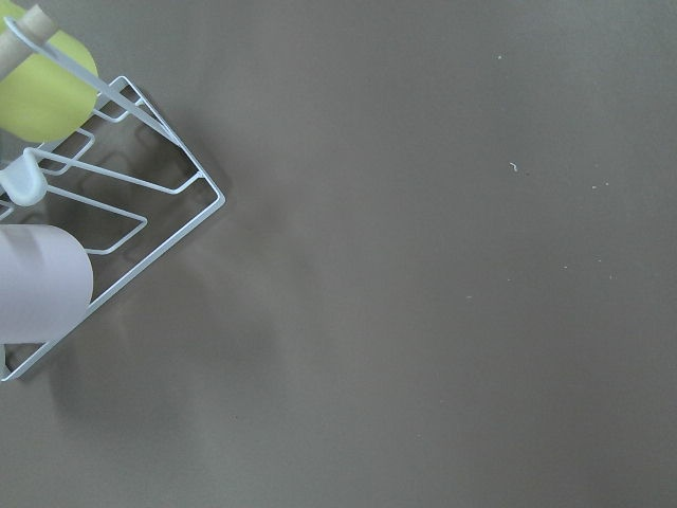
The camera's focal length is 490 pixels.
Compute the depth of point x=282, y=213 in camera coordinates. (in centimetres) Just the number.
39.1

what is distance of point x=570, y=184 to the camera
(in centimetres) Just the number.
37.4

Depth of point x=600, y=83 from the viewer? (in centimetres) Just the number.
37.6

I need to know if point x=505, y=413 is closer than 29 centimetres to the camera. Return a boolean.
False

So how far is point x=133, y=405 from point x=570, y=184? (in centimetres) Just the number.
38.2

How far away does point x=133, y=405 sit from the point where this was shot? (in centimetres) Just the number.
39.3

